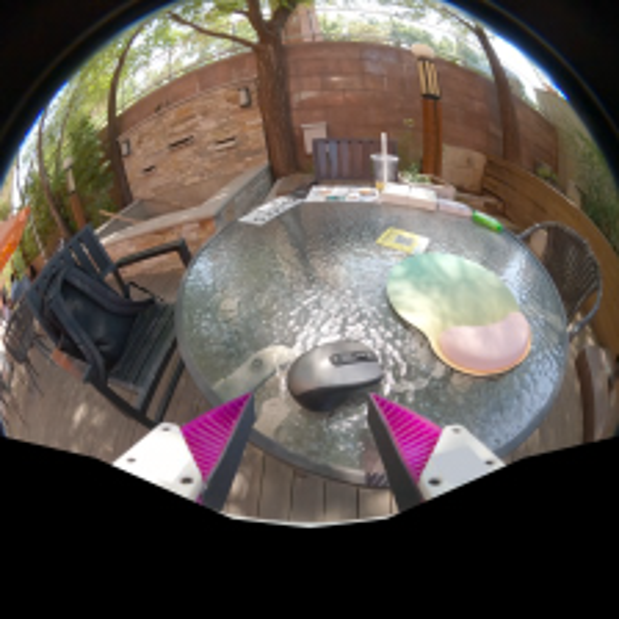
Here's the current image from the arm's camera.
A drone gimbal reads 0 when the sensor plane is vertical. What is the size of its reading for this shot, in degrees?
44°

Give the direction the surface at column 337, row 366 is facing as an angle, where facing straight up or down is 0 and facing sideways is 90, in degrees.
12°

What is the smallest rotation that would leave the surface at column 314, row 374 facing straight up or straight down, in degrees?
14°

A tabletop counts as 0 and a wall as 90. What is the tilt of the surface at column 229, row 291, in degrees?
0°

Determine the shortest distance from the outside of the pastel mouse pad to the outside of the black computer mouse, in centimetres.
7.1 cm

